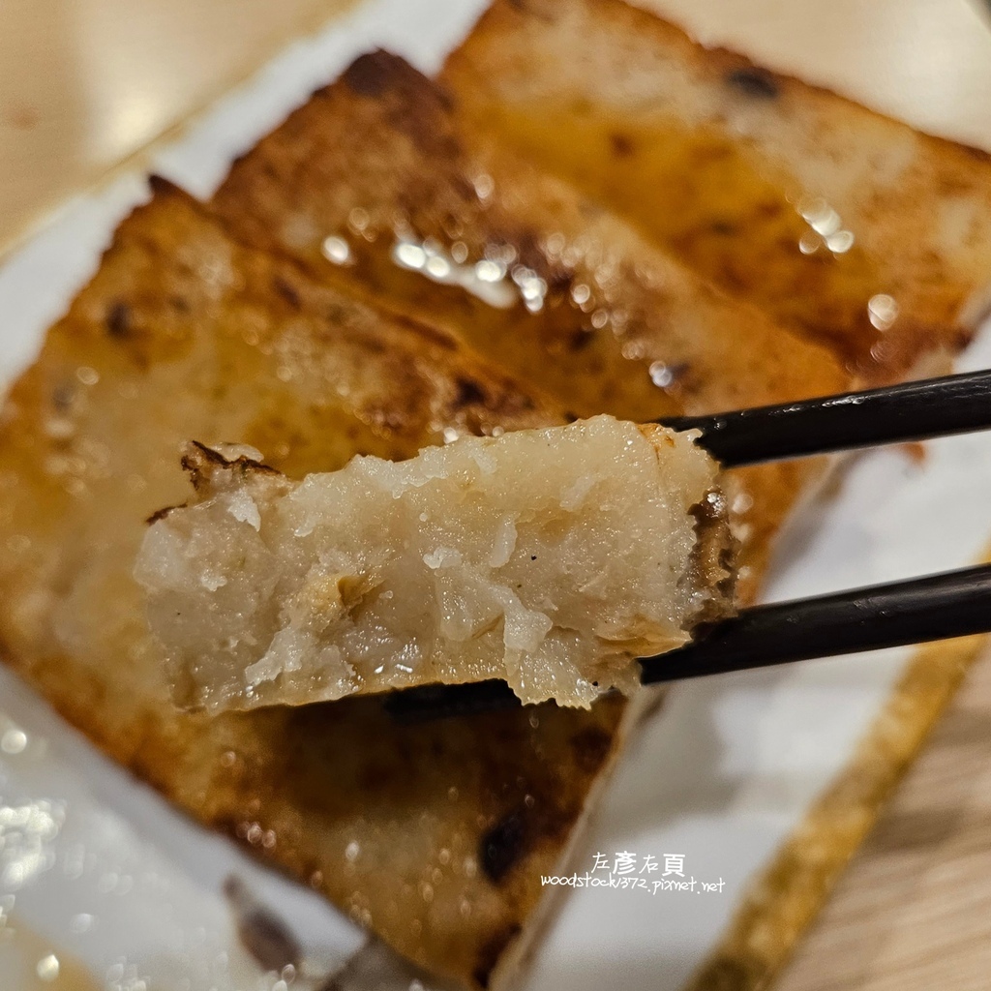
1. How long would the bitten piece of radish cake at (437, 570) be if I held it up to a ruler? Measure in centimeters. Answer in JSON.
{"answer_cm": 4.5}
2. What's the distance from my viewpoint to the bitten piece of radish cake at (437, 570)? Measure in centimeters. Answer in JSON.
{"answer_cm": 10.0}
